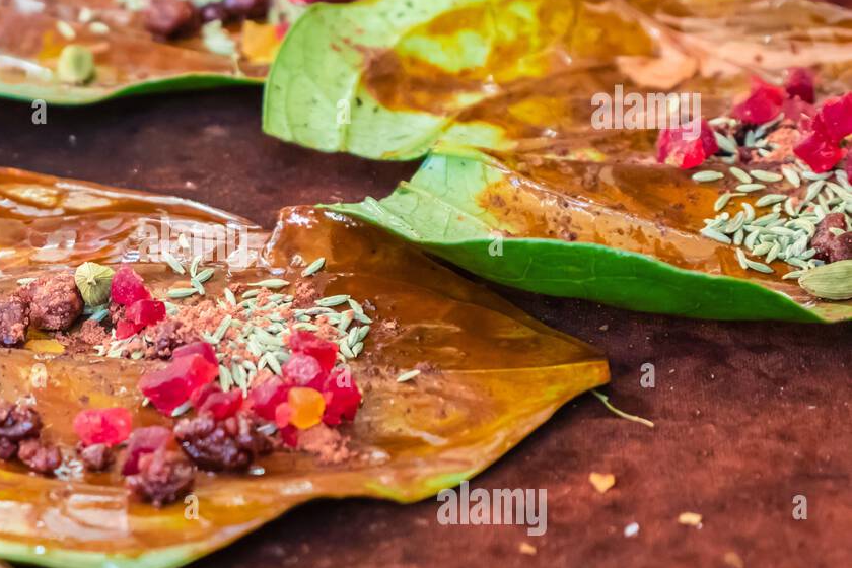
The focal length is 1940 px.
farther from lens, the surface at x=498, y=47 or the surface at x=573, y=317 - The surface at x=498, y=47.
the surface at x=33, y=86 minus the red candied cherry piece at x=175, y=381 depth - 0.071m.
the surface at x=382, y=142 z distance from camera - 0.312m.
